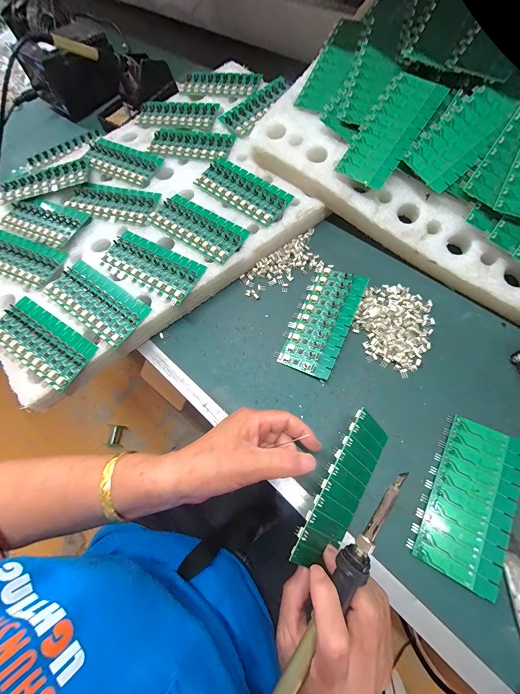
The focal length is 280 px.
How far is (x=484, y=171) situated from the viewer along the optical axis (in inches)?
11.86

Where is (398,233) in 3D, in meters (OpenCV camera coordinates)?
(0.169, -0.139, 0.341)

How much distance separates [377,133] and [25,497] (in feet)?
1.707

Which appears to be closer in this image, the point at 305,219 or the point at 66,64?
the point at 305,219

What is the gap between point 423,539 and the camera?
253 mm

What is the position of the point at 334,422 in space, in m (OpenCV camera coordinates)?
(0.082, 0.083, 0.305)

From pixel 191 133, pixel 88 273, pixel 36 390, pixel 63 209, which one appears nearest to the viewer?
pixel 36 390

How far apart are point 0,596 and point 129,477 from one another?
0.299ft

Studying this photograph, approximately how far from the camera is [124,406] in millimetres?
1183

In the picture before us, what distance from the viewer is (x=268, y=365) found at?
1.103ft

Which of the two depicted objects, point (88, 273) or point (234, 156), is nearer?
point (88, 273)

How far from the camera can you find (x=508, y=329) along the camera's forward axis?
324mm

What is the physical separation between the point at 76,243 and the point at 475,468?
0.543 meters

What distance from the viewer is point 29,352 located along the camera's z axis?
32.6cm

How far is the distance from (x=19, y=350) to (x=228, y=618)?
382 millimetres

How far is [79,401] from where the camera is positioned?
3.736ft

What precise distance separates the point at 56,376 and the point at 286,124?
0.433 metres

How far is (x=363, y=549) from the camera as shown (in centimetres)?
20.2

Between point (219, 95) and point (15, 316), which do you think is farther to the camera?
point (219, 95)

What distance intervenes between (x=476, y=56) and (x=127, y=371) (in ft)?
3.973

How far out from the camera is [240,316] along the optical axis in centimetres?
36.3

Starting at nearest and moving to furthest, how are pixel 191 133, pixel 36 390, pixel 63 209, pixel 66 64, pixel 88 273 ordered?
pixel 36 390, pixel 88 273, pixel 63 209, pixel 191 133, pixel 66 64

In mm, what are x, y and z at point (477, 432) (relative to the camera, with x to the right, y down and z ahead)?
(218, 85, 280)
